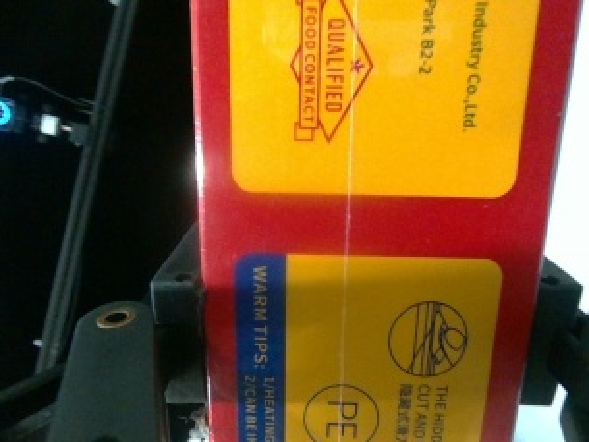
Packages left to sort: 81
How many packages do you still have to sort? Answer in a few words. 81 packages
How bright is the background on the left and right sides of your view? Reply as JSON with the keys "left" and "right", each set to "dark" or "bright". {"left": "dark", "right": "bright"}
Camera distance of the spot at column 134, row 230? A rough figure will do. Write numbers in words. One hundred nine centimetres.
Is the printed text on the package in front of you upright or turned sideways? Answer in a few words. Turned sideways
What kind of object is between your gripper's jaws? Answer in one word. Box
